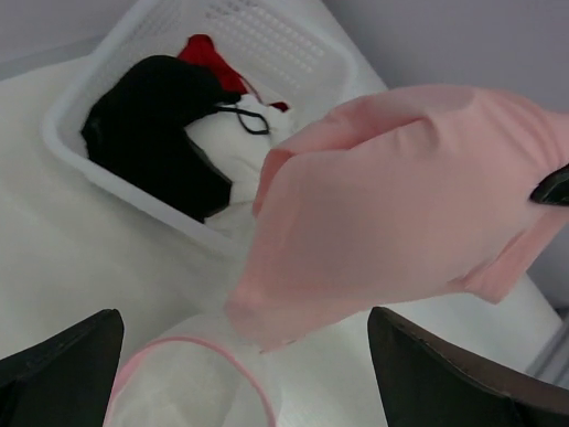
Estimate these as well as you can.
the white basket at pixel 64,126 offset from gripper (L/R): 17.3 cm to the left
end effector advance needed to reach the white basket at pixel 64,126: 28.4 cm
